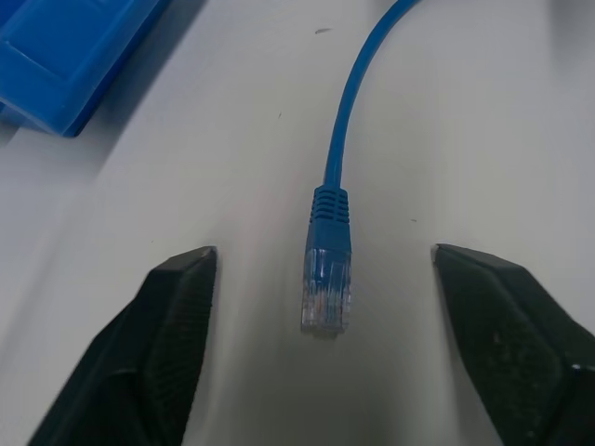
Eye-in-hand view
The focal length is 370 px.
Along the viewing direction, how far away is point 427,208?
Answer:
approximately 4.4 inches
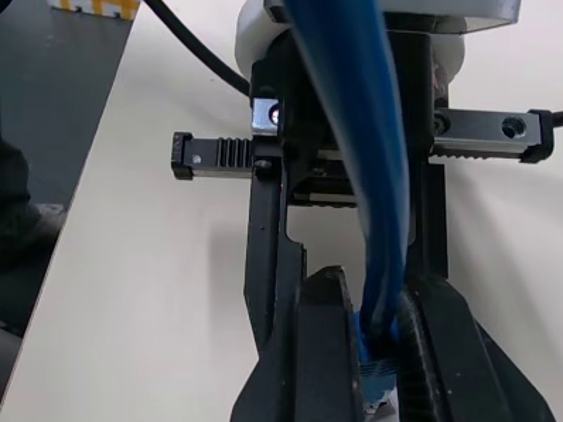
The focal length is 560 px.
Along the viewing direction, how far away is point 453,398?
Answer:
approximately 2.4 inches
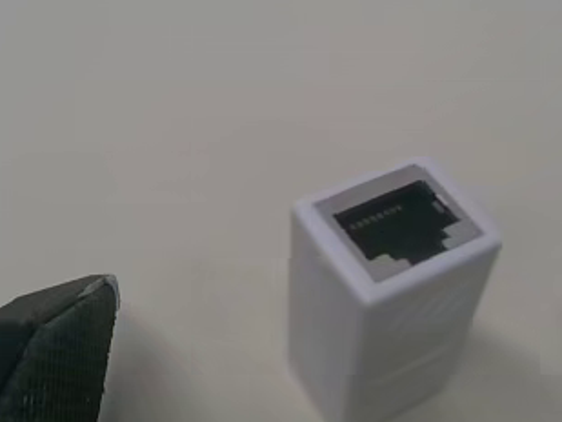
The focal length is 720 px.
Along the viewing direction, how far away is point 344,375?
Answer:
approximately 3.6 inches
